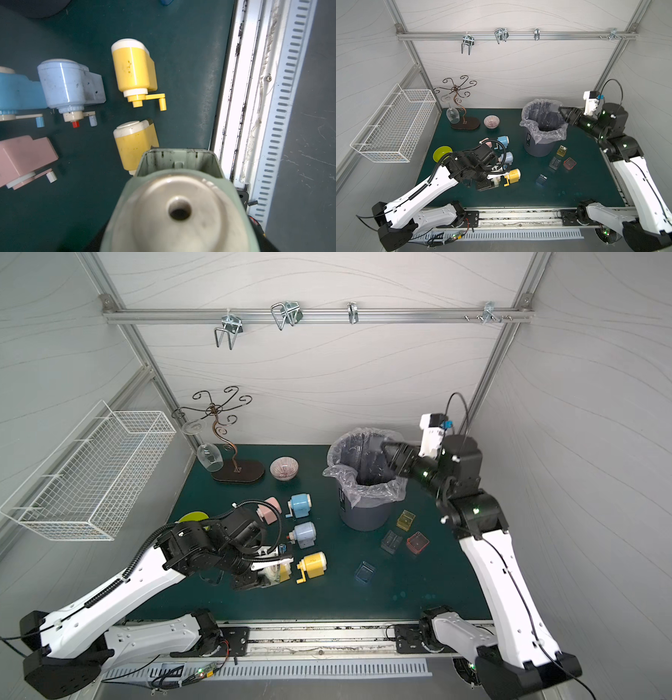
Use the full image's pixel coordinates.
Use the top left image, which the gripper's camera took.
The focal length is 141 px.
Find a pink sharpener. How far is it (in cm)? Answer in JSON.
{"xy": [16, 159], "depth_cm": 22.8}
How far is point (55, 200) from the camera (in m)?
0.31
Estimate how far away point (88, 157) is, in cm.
29.5
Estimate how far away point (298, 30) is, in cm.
24.5
